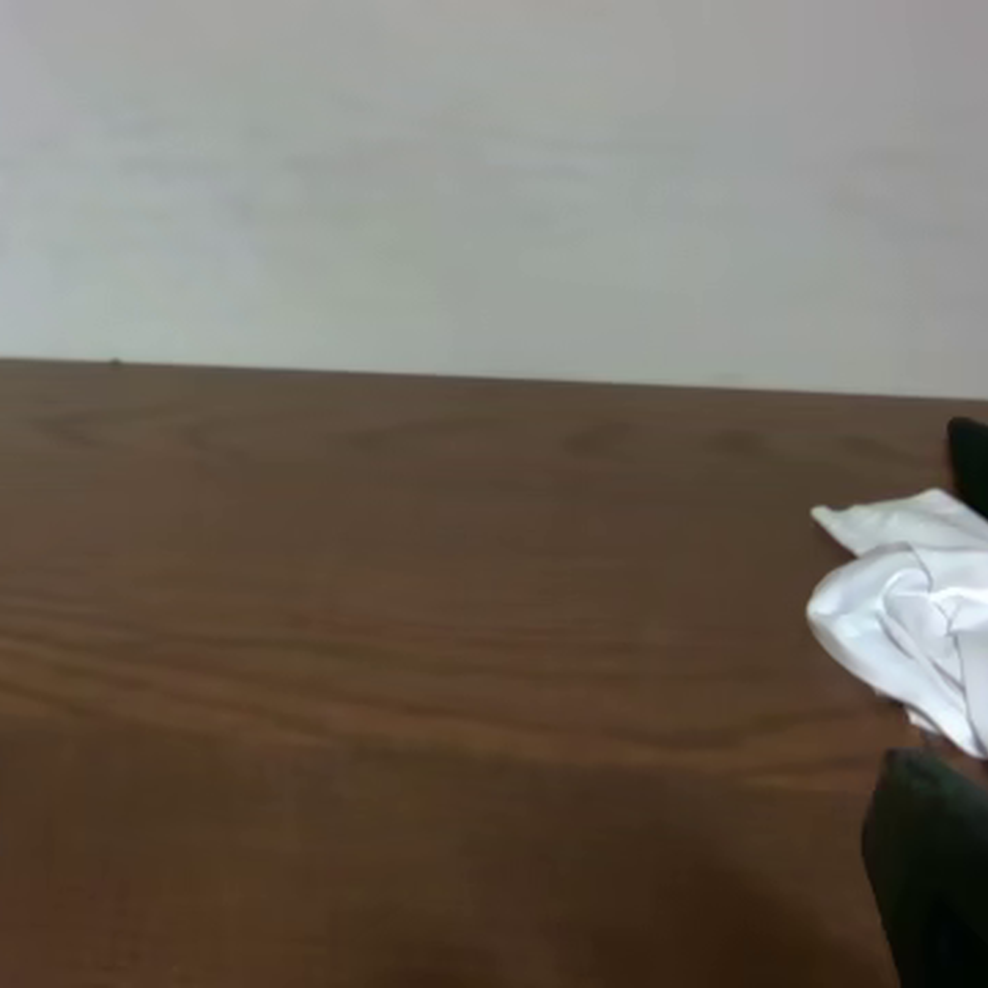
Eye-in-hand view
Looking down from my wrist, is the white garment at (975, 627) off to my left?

Nope

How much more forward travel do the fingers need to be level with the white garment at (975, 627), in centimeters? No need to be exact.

23 centimeters

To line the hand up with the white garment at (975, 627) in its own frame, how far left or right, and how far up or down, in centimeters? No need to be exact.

Right by 22 centimeters, then down by 13 centimeters

